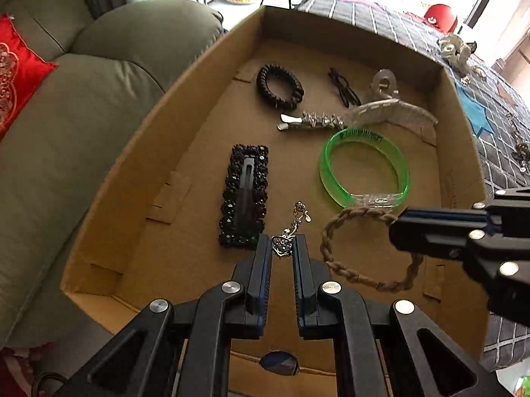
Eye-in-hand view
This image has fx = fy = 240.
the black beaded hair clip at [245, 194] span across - 0.029 m
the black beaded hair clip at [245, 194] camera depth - 0.155 m
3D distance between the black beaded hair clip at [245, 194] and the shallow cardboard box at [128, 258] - 0.092 m
